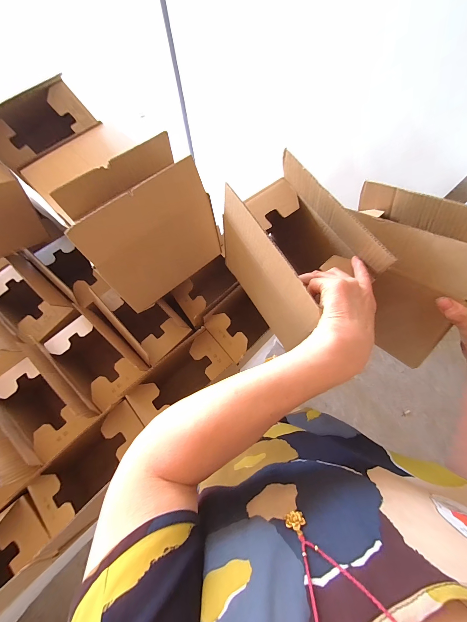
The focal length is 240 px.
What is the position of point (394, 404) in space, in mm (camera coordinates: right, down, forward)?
(878, 513, 1321)

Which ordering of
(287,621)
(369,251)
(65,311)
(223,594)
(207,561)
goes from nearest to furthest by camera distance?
1. (287,621)
2. (223,594)
3. (207,561)
4. (369,251)
5. (65,311)

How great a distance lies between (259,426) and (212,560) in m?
0.100

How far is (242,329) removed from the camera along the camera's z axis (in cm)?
54.2

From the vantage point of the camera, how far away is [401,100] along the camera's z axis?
0.399 metres

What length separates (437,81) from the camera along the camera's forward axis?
1.157 feet

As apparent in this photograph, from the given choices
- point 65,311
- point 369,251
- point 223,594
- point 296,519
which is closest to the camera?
point 223,594

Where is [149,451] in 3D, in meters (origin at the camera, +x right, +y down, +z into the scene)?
(-0.075, 0.125, 0.216)

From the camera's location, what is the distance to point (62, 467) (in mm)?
470

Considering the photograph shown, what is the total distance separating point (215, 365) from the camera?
55.1 centimetres

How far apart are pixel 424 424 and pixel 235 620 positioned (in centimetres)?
156.3

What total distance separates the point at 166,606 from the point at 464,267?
0.415 metres

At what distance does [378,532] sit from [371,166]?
22.54 inches

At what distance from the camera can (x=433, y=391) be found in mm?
1350

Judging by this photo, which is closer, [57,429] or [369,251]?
[369,251]

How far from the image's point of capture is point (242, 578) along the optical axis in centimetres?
16.7

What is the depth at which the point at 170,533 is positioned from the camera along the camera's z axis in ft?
0.584

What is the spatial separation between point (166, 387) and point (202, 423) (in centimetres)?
34.9

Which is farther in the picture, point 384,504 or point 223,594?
point 384,504

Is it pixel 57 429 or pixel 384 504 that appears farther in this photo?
pixel 57 429

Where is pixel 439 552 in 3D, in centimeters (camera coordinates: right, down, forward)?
(13.8, 16.2, 16.2)

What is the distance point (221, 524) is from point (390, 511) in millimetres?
142

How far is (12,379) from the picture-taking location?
0.528m
